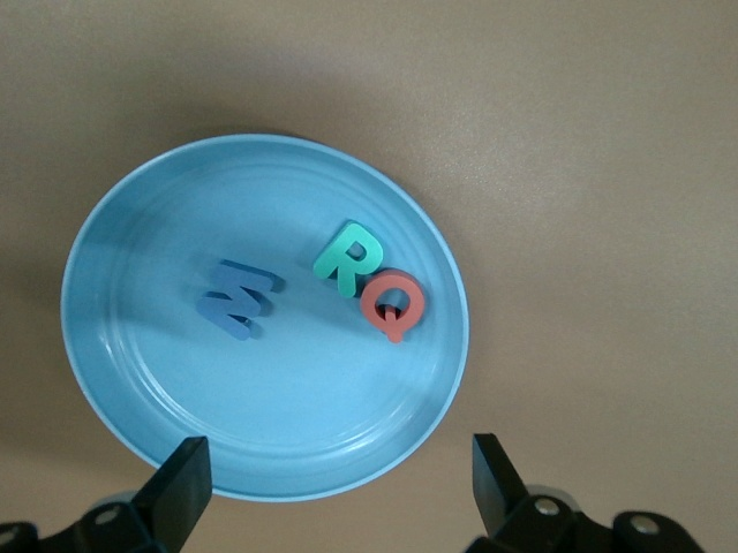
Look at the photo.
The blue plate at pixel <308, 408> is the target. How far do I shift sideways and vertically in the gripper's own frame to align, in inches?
1.0 in left and 1.0 in down.

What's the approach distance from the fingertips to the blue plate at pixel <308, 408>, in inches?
3.5 in.

